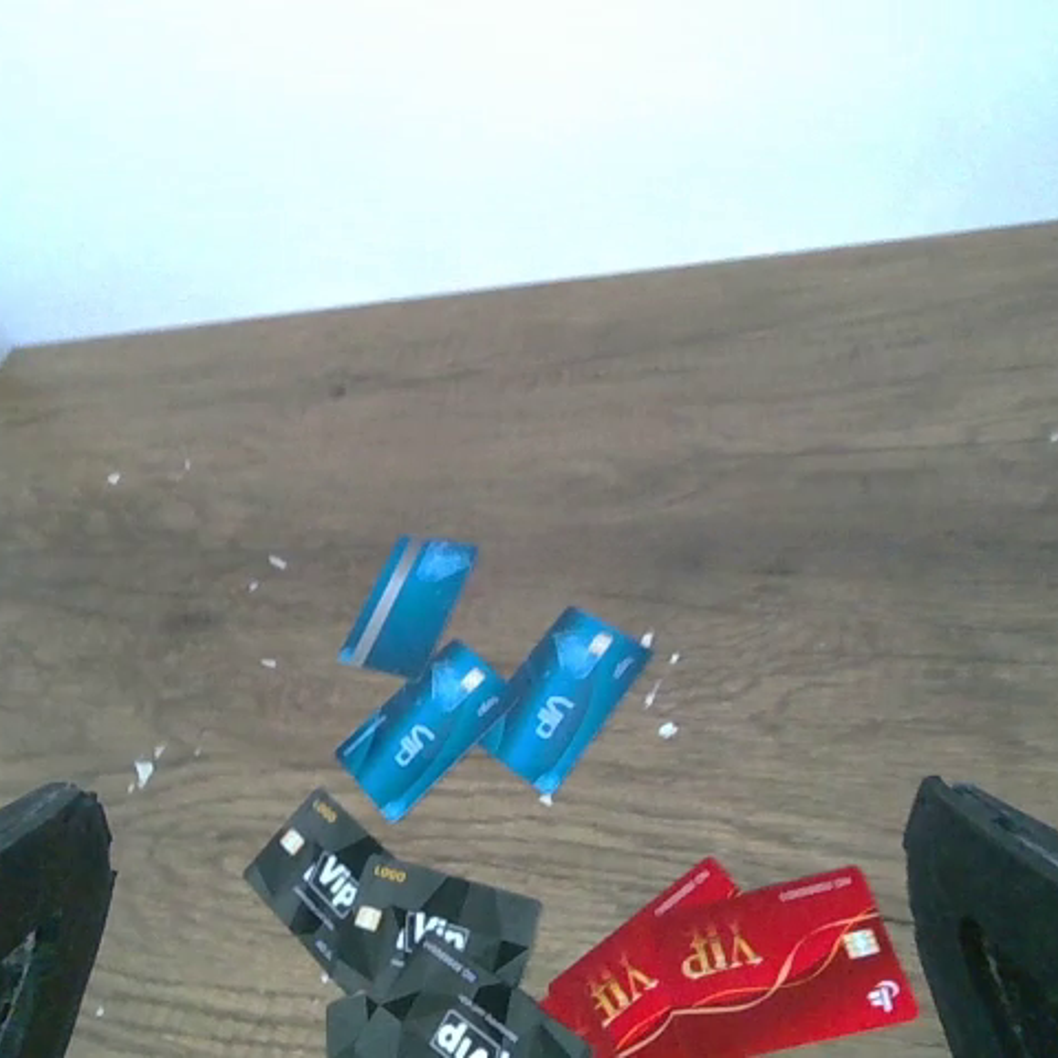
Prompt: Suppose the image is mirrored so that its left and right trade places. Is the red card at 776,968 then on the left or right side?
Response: Left

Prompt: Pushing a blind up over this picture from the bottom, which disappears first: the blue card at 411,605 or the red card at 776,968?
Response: The red card

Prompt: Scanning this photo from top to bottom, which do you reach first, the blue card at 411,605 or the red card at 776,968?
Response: The blue card

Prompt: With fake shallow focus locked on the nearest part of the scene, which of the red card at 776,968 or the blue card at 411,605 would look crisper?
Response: The red card

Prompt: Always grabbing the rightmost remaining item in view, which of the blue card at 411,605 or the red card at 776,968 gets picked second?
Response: The blue card

